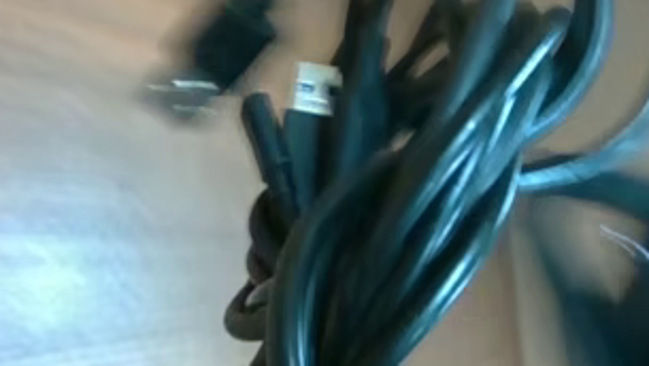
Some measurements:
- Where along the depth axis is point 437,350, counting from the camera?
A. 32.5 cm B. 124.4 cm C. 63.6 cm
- C
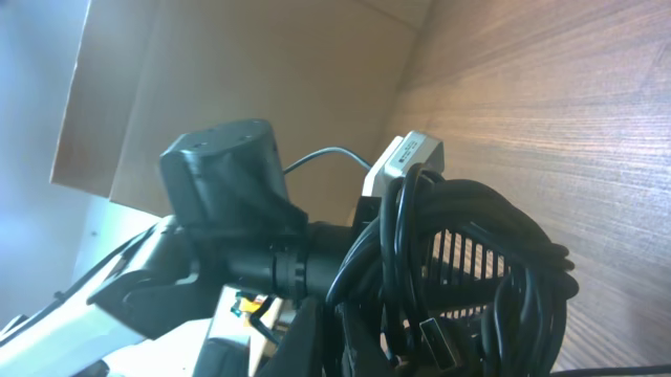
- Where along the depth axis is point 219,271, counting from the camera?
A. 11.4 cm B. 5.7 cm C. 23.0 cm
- C
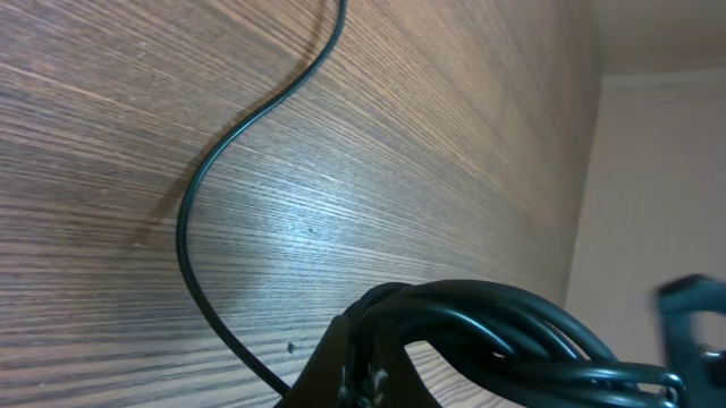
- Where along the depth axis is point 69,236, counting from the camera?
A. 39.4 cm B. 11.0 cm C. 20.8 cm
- B
